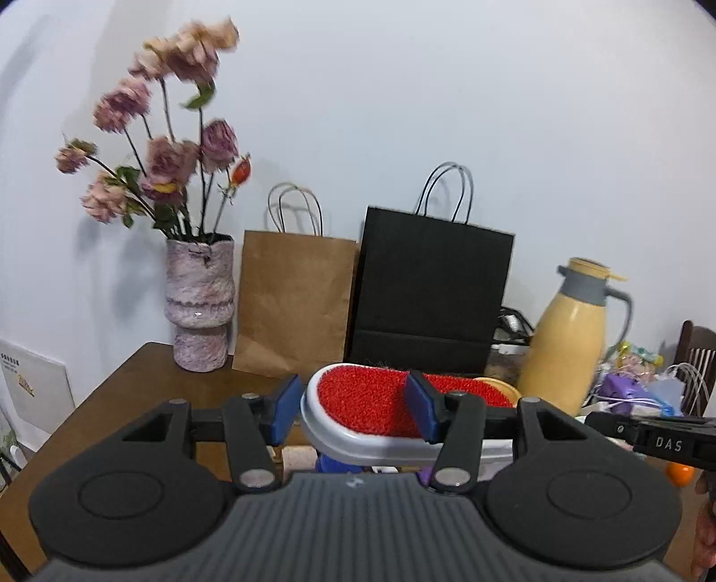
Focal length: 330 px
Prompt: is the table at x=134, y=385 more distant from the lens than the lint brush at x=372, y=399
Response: yes

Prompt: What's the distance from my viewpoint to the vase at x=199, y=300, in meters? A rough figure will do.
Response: 0.51 meters

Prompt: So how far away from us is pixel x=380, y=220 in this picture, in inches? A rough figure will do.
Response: 20 inches

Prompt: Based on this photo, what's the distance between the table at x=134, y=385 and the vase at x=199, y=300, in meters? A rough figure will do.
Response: 0.19 meters

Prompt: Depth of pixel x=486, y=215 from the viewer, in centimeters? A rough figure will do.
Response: 61 centimeters

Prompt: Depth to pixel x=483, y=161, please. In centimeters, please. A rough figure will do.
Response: 58 centimeters

